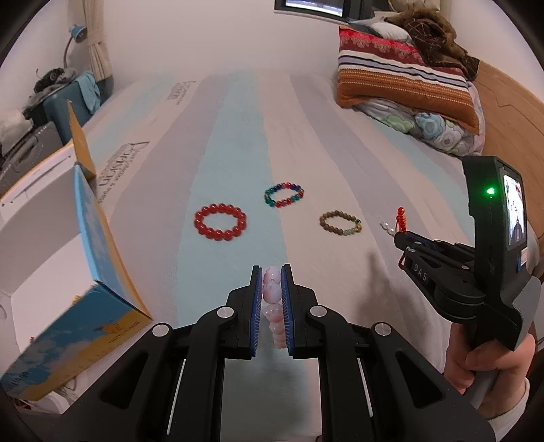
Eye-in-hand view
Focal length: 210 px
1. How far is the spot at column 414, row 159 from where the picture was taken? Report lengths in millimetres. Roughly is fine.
approximately 533 mm
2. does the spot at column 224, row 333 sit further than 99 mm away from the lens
no
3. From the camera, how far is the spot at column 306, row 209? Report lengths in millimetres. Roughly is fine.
approximately 338 mm
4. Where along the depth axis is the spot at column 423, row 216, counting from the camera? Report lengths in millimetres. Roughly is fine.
approximately 355 mm
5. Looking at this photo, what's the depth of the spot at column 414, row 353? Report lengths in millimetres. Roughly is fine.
approximately 47 mm
